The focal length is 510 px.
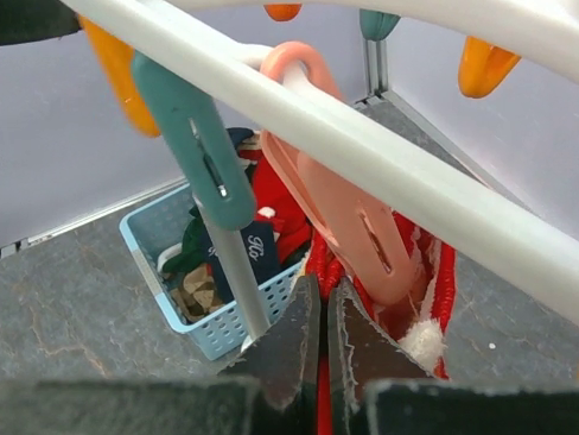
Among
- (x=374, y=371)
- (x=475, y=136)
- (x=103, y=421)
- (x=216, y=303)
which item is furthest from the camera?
(x=475, y=136)

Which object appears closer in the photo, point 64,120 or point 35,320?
point 35,320

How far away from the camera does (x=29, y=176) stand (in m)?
0.804

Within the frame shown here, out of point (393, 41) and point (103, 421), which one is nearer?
point (103, 421)

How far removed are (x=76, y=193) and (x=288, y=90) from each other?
0.826 meters

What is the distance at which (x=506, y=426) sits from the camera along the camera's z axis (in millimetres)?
31

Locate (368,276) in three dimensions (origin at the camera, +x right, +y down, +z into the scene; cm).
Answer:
(2.0, 1.5, 12.9)

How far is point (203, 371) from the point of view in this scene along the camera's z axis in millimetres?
576

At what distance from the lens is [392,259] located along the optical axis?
12.9cm

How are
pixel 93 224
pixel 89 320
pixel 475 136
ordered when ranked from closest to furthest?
pixel 89 320
pixel 475 136
pixel 93 224

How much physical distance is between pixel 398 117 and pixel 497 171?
0.205 metres

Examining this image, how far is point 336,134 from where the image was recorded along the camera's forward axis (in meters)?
0.091

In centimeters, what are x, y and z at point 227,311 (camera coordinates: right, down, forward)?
(-6.2, 9.7, 53.2)

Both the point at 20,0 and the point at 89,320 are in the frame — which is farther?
the point at 89,320

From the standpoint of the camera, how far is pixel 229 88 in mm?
98

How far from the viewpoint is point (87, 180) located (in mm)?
843

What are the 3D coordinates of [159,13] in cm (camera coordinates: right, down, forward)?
(-2.5, -4.0, 10.4)

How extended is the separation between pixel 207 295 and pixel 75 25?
0.477 m

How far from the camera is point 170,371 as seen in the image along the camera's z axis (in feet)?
1.916

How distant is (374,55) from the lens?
2.910 ft

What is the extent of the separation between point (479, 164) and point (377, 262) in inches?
26.01

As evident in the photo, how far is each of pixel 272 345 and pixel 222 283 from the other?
0.503 m

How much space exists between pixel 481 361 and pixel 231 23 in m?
0.583
